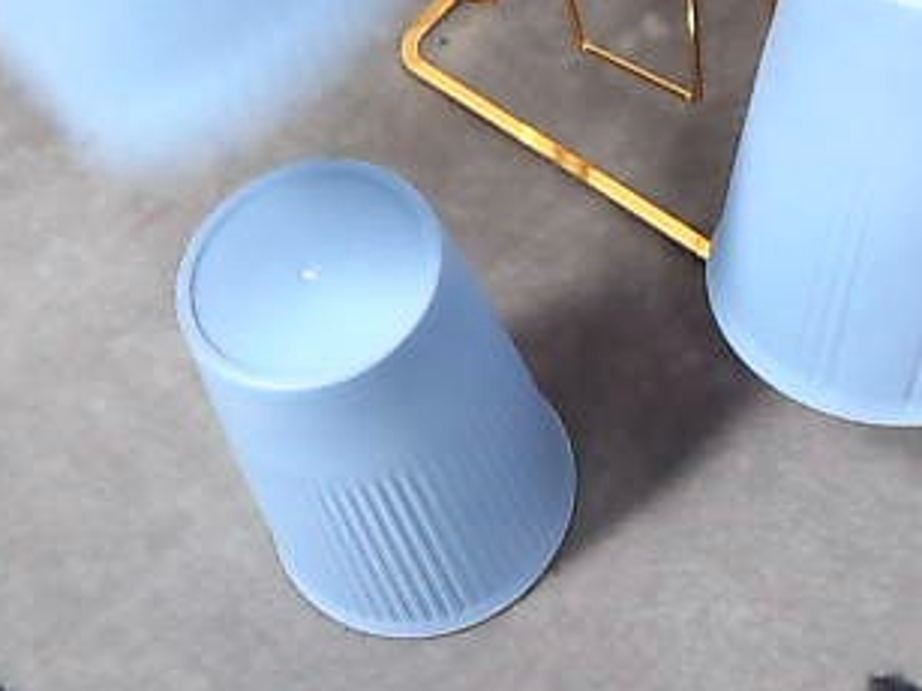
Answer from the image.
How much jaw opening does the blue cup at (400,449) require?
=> approx. 6.3 centimetres
